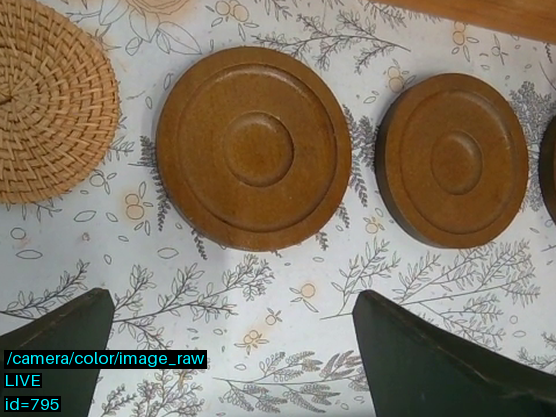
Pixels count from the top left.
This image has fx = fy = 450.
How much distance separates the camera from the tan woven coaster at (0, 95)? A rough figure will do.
approximately 207 mm

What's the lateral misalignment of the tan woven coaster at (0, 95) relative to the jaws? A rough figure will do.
left 108 mm

